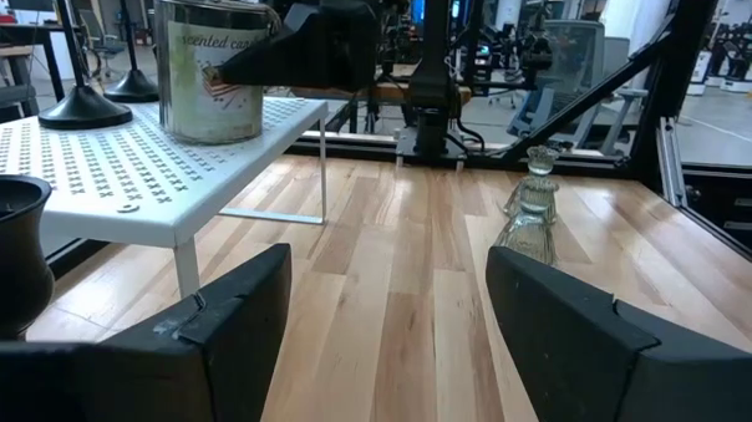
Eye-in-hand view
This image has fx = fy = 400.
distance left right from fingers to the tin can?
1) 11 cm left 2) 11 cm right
1
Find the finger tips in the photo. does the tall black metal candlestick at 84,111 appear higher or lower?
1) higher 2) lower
1
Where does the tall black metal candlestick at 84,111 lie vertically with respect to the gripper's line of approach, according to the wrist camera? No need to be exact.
1 cm up
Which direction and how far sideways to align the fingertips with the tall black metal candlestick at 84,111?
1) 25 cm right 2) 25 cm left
2
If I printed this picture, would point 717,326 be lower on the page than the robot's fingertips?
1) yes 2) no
1
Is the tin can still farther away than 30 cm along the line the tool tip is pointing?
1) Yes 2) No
2
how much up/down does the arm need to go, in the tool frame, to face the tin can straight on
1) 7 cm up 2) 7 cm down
1
